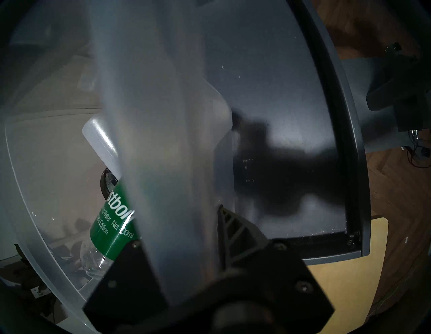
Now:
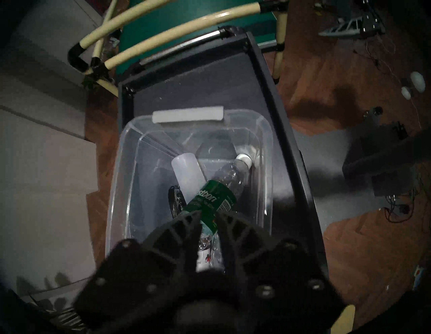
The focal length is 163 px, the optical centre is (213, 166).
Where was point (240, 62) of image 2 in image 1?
out of view
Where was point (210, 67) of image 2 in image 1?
out of view
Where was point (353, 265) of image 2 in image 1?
[372, 206]
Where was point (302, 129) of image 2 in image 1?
hidden
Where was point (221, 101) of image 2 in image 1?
out of view
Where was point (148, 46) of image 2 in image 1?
out of view
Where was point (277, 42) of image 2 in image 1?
out of view
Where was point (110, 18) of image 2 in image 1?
out of view
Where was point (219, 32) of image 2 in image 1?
out of view
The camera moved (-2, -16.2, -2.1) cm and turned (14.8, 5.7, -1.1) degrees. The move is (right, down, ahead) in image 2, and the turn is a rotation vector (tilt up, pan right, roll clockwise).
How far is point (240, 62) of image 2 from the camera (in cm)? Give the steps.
Match in image 1: out of view, so can't triangulate
Depth ≈ 38.0 cm
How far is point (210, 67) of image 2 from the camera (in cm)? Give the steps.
Match in image 1: out of view, so can't triangulate
Depth ≈ 40.1 cm
